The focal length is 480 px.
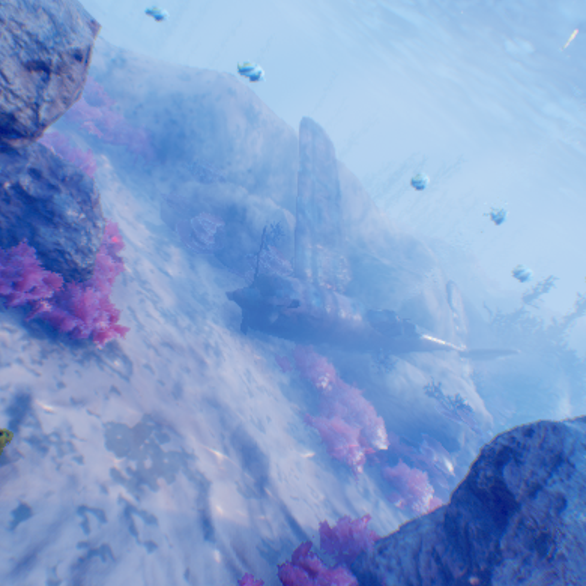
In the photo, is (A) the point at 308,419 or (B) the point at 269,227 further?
(B) the point at 269,227

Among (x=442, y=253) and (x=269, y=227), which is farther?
(x=442, y=253)

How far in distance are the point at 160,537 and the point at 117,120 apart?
11475 millimetres

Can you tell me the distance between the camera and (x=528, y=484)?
514 centimetres

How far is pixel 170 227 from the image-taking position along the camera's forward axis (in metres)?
12.9

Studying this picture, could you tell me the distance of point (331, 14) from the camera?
45.6 metres

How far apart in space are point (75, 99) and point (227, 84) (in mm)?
10863

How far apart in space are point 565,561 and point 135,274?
8074 mm

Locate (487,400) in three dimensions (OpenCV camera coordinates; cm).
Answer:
(737, 405, 1914)

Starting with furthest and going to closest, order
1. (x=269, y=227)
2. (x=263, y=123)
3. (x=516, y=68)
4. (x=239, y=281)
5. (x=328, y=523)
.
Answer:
1. (x=516, y=68)
2. (x=263, y=123)
3. (x=269, y=227)
4. (x=239, y=281)
5. (x=328, y=523)

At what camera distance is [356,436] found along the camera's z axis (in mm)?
10576

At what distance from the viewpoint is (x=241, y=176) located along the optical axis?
1591 centimetres

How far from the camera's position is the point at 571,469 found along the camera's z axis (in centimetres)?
511

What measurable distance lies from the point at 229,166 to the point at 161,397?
34.6 feet

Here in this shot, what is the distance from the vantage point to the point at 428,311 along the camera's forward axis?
15.5 metres

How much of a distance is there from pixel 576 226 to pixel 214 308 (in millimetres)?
61487

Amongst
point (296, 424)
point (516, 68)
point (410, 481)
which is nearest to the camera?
point (296, 424)

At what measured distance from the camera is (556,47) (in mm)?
21583

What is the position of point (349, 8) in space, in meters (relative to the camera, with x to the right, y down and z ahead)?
(4.60, -23.75, 39.11)

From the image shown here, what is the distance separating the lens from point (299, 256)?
531 inches

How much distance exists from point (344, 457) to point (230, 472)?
3627 millimetres

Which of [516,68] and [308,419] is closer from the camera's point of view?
[308,419]

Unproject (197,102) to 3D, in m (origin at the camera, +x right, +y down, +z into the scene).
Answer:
(-3.18, -6.29, 15.38)
